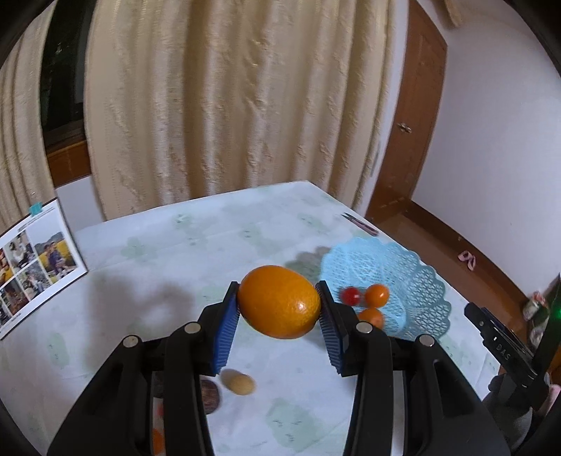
1. Hey, which is nearer the camera, the surface at (347, 348) or the light blue lattice basket at (421, 281)? Answer in a sentence.
Comparing the surface at (347, 348) and the light blue lattice basket at (421, 281), the smaller distance from the camera belongs to the surface at (347, 348).
2. Please report the distance between the lens and the surface at (130, 250). Answer in inches. Answer in a sentence.
Seen from the camera, the surface at (130, 250) lies at a depth of 12.9 inches.
3. Could you estimate how far the red cherry tomato at (351, 295) is from the camera (inches)? Answer in a sentence.
Seen from the camera, the red cherry tomato at (351, 295) lies at a depth of 11.1 inches.
4. The surface at (385, 237) and the surface at (389, 183): which one is nearer to the camera? Answer in a sentence.
The nearer to the camera, of the surface at (385, 237) and the surface at (389, 183), is the surface at (385, 237).
